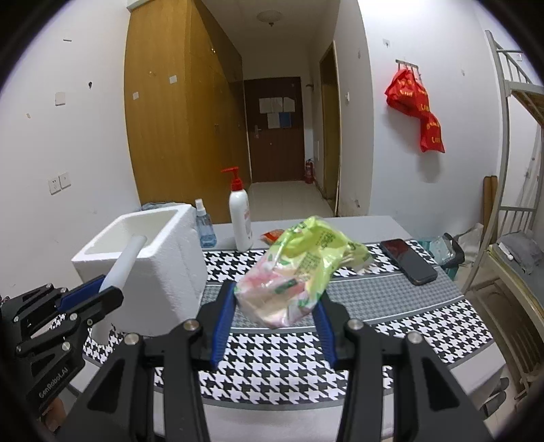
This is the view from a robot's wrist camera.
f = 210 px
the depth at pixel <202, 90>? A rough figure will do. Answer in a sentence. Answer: In camera coordinates, pixel <202, 90> has a depth of 1.4 m.
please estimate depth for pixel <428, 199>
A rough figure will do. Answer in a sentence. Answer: The estimated depth of pixel <428, 199> from the camera is 1.3 m.
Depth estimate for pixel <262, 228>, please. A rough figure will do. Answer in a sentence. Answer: Looking through the camera, pixel <262, 228> is about 0.6 m away.
